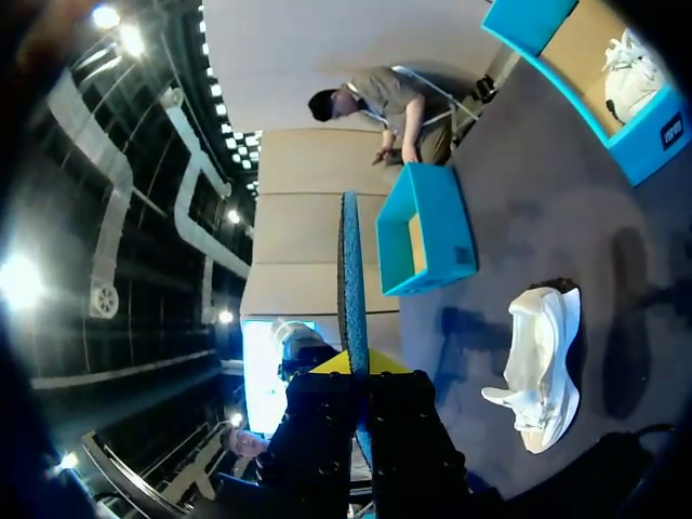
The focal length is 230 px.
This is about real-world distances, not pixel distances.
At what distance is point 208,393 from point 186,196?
4.919 meters

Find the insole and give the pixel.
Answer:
(351,282)

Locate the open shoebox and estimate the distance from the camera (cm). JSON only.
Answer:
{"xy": [427, 234], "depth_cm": 49.0}

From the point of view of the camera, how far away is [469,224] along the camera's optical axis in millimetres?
520

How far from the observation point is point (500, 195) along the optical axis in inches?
15.81

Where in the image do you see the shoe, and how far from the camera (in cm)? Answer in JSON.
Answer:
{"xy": [541, 368], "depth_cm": 21.0}

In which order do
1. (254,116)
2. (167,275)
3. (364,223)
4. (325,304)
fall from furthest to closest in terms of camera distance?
(167,275), (364,223), (325,304), (254,116)

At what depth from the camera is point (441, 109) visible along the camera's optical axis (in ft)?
3.381

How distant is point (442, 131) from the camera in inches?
41.04

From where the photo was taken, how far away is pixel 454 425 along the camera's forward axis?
1.697ft

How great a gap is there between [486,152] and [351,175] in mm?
2260

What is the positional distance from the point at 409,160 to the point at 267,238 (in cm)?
180.2

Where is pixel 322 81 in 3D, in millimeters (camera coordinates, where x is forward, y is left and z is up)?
(1141, 259, 1234)

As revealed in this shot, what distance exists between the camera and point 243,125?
1418mm

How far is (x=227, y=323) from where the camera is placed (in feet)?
17.531

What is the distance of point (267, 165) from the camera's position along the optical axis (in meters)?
2.317

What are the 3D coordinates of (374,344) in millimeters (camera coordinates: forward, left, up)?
(1996, -120, -716)

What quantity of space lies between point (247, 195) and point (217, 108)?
2.842 m

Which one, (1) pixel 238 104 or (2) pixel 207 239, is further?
(2) pixel 207 239

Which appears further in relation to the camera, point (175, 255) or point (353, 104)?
point (175, 255)
